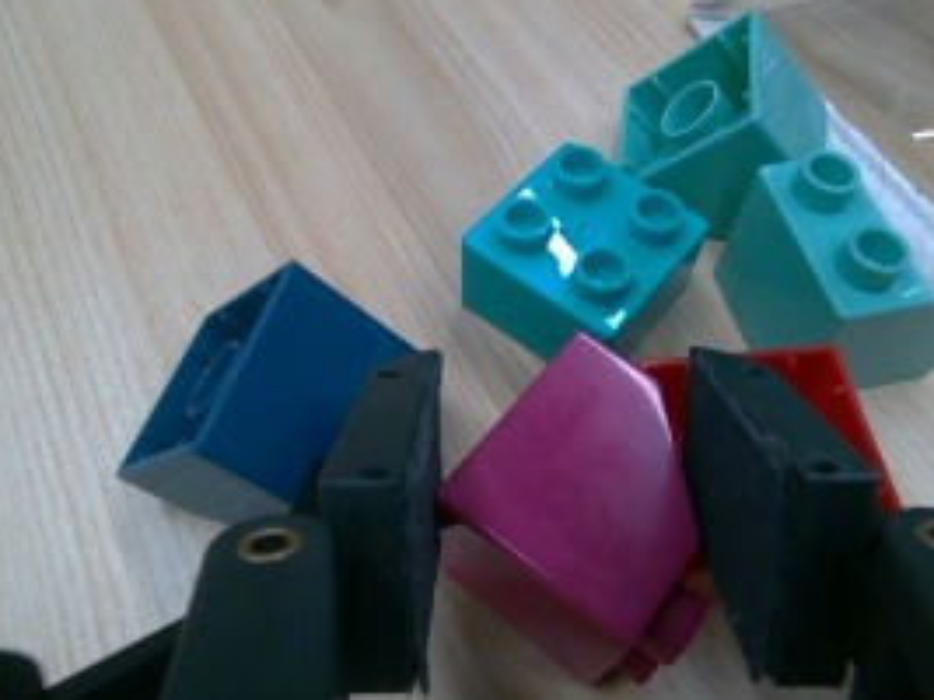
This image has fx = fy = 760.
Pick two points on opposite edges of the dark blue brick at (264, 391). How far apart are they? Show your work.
True size ≈ 3.9 cm
Edge pixels: (180, 502), (340, 294)
Apparent size = sqrt((340 - 180)^2 + (502 - 294)^2) = 262 px
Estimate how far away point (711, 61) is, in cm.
15.3
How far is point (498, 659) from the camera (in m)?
0.11
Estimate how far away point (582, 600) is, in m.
0.08
